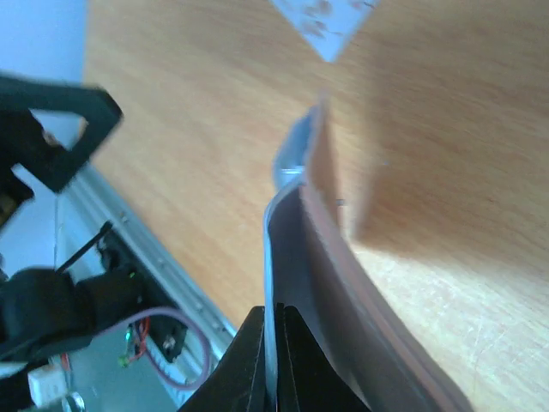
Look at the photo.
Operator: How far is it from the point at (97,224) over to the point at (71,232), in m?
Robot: Roughly 0.130 meters.
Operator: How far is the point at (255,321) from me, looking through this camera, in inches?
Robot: Roughly 3.1 inches.
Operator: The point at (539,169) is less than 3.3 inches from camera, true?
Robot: No.
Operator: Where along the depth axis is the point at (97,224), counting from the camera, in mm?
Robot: Roughly 505 millimeters.
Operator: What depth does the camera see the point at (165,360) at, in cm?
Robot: Roughly 40.0 centimeters.
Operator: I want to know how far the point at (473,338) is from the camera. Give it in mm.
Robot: Roughly 176 millimeters.
